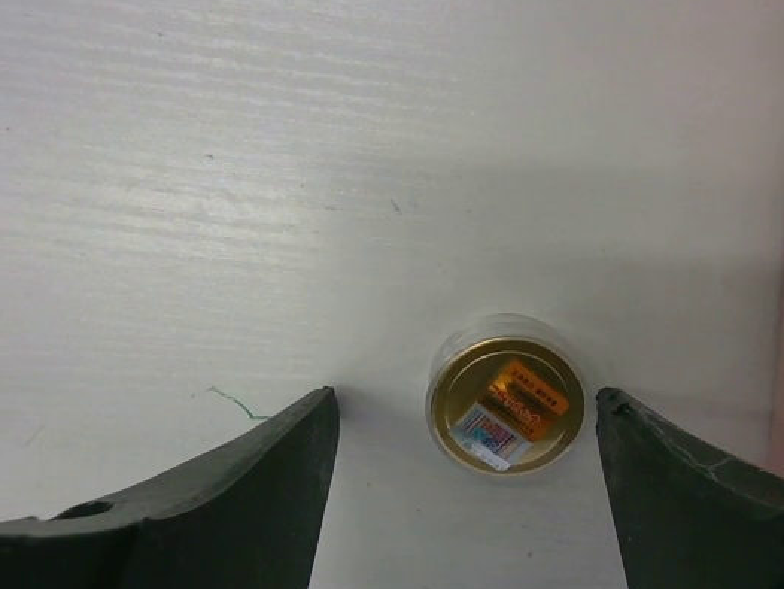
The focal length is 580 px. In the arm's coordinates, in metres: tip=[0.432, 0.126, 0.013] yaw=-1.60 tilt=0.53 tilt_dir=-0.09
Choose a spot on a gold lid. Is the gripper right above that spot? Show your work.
Gold lid: at (509, 403)
Going straight down, the gripper lands at: (466, 400)
Offset right in the image ≈ 0.009 m
Offset up in the image ≈ 0.005 m
Image right, in the arm's axes = (cos(yaw), sin(yaw)) = (cos(-1.60), sin(-1.60)) = (-0.029, -1.000)
Image up, in the arm's axes = (-sin(yaw), cos(yaw)) = (1.000, -0.029)
Move = offset right * image right + offset up * image up = 0.009 * (-0.029, -1.000) + 0.005 * (1.000, -0.029) = (0.005, -0.009) m
Target = tip + move = (0.432, 0.126) + (0.005, -0.009) = (0.437, 0.117) m
Length of the move = sqrt(0.005^2 + (-0.009)^2) = 0.010 m
Lined up (within 0.02 m)? 0.010 < 0.02, so yes
